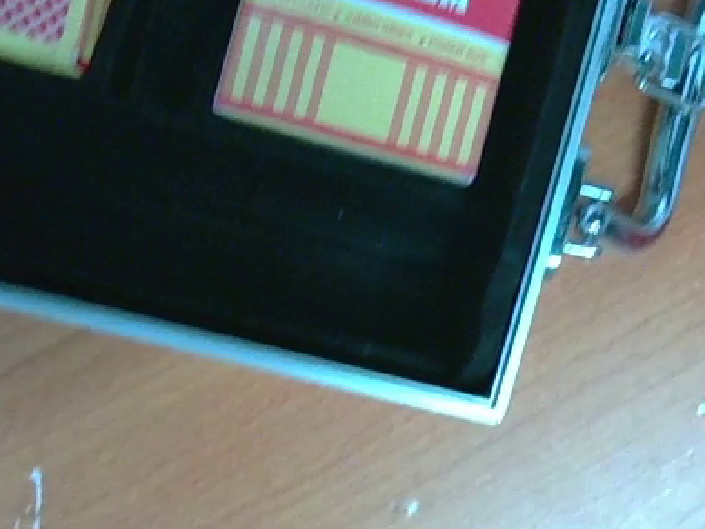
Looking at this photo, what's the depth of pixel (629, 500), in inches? 7.9 inches.
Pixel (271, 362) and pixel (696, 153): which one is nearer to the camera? Pixel (271, 362).
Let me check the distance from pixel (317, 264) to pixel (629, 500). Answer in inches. 4.6 inches.
